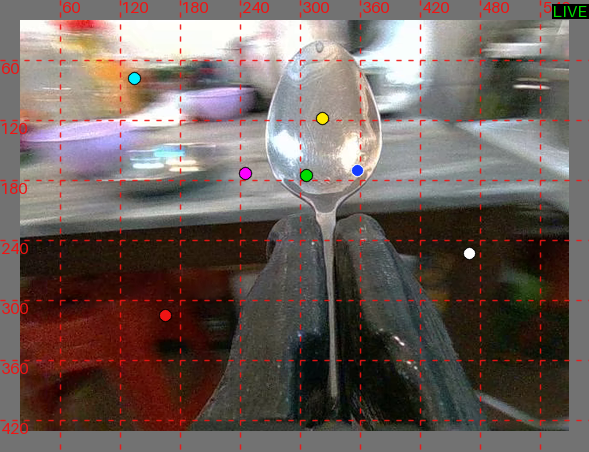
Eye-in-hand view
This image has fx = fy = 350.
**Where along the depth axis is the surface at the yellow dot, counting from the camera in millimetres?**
122mm

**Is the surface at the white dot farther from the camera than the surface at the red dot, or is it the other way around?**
the surface at the red dot

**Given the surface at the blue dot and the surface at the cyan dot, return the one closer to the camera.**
the surface at the blue dot

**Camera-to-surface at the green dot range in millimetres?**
120mm

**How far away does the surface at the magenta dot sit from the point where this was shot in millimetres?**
504mm

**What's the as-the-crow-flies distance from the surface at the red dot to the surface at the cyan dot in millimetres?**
618mm

